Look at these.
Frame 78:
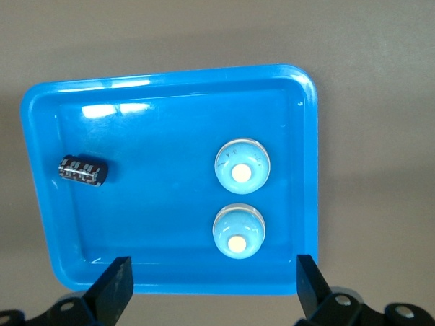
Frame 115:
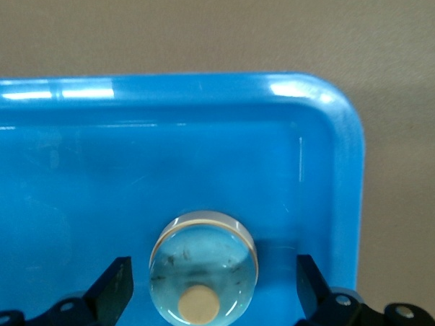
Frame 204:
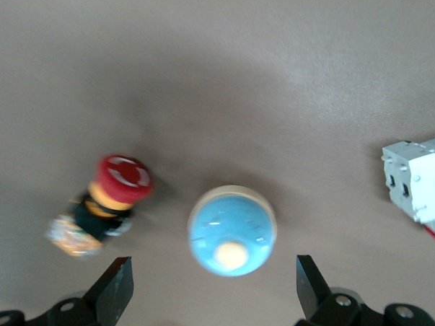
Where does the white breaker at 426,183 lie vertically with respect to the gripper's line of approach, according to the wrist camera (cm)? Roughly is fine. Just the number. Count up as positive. 5
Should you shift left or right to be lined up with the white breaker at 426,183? right
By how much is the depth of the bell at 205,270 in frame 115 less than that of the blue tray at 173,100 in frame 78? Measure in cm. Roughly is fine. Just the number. 19
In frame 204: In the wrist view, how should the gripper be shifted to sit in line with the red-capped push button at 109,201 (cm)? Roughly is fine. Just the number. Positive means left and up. [7, 3]
